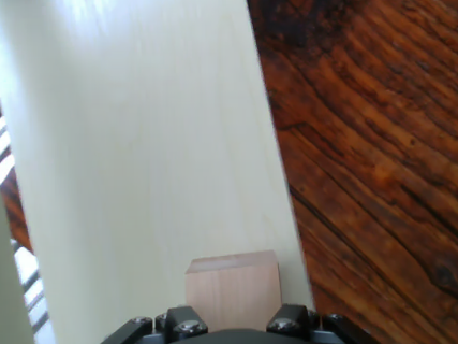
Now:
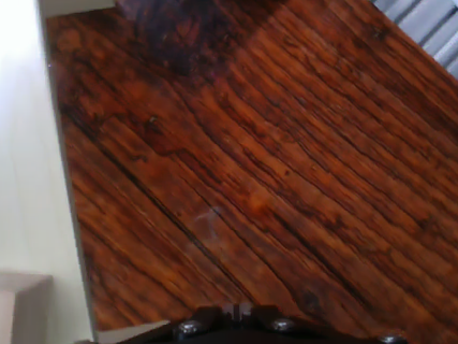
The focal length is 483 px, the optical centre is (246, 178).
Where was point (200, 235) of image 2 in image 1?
[324, 211]
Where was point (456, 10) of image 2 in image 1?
out of view
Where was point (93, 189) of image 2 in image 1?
hidden
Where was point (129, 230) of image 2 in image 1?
hidden
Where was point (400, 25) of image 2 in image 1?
out of view
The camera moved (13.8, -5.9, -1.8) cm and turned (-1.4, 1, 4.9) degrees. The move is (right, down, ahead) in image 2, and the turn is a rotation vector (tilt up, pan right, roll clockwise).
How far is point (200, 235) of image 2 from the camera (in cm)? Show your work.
Same point in image 1: (324, 211)
Lens distortion: small
Corrected for the turn = (324, 211) rotated by (1.4, -1, -4.9) degrees = (317, 193)
Parallax in x = 317 − 200 = 117 px
Pixels from centre = 317 − 246 = 71 px
Depth = (focal length × move right − pixels from centre × move ahead) ÷ parallax = (483 × 13.8 − 71 × (-1.8)) ÷ 117 = (6665.4 − (-127.8)) ÷ 117 = 6793.2 ÷ 117 = 58.1 cm
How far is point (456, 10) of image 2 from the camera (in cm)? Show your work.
Same point in image 1: out of view, so can't triangulate
Depth ≈ 58.3 cm
